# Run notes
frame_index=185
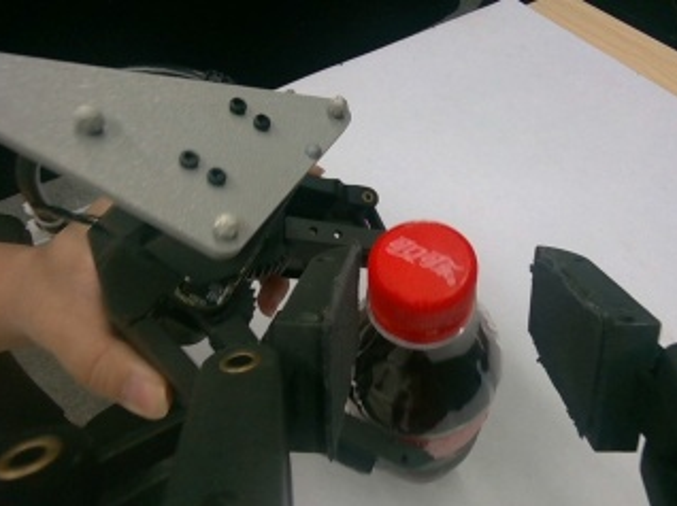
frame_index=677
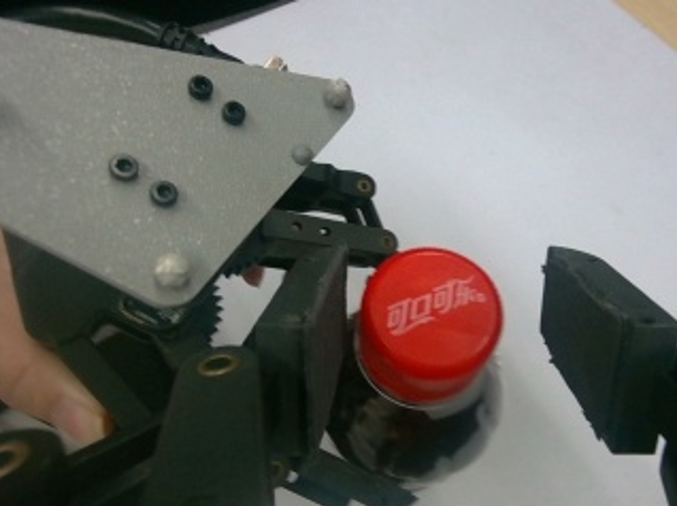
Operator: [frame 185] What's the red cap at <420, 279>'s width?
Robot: Approx. 2.9 cm
